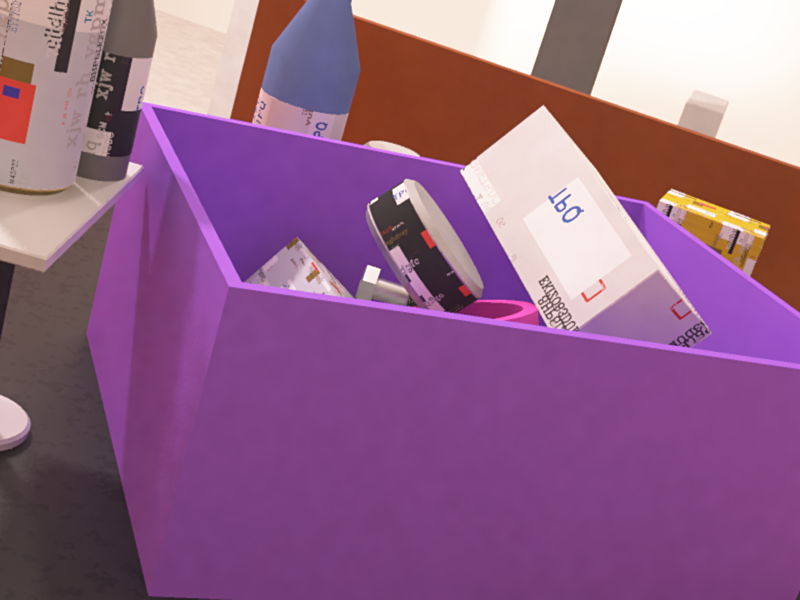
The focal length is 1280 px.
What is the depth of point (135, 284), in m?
0.765
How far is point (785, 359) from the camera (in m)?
0.815
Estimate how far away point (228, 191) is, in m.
0.873
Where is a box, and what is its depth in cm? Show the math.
Position in the image: (576, 240)
Endpoints: (527, 290), (629, 218)
Apparent size = sqrt((629 - 527)^2 + (290 - 218)^2) = 125 px
Physical size: about 7.4 cm
Depth = focal length * physical size / apparent size = 1280 * 7.4 / 125 = 75.8 cm
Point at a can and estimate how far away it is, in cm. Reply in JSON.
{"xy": [423, 249], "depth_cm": 73.5}
